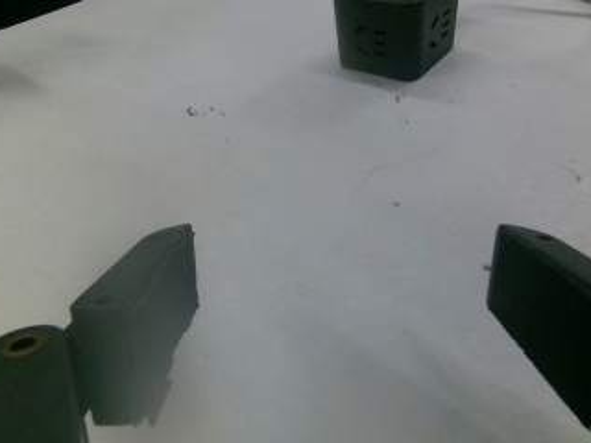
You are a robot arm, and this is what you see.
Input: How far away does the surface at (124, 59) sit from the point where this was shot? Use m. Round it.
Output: I'd estimate 0.34m.
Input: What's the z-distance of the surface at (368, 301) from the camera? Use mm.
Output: 144mm from the camera.
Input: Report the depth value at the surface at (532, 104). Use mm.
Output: Maybe 204mm.
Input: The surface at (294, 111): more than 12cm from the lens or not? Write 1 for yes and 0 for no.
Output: 1
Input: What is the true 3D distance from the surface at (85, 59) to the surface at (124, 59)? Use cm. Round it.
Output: Estimated: 4cm.
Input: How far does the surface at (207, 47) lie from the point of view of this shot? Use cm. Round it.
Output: I'd say 33cm.
